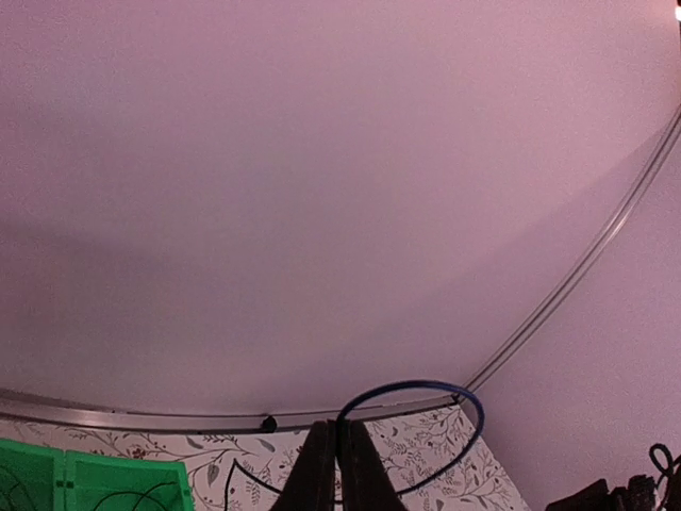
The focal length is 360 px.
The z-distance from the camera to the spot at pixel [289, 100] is 0.246 m.
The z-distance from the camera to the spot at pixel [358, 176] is 0.314 m.
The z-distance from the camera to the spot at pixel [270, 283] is 0.351 m.
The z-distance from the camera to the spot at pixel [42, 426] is 0.279 m.
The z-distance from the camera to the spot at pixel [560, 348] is 0.719 m.
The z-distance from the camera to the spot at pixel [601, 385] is 0.616 m.
